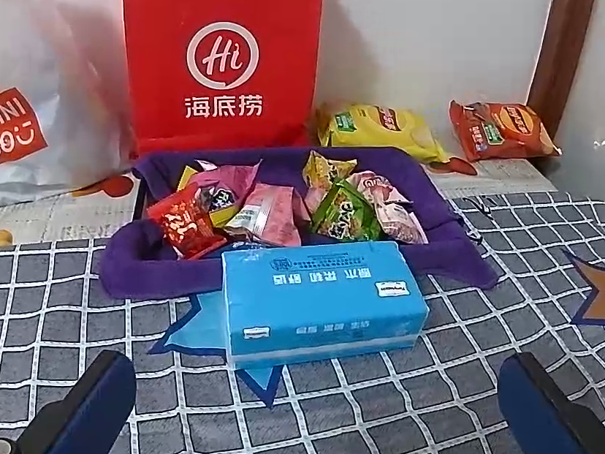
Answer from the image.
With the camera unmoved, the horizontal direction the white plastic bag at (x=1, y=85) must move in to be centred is right.
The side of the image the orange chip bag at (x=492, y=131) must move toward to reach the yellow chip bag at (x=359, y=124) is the left.
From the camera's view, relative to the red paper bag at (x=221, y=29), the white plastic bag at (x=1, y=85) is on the left.
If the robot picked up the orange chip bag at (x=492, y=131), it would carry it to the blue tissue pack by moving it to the left in the frame.
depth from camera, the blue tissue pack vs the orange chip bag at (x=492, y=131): closer
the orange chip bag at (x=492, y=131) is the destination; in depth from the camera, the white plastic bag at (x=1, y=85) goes farther
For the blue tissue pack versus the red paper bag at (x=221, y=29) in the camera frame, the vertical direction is down.
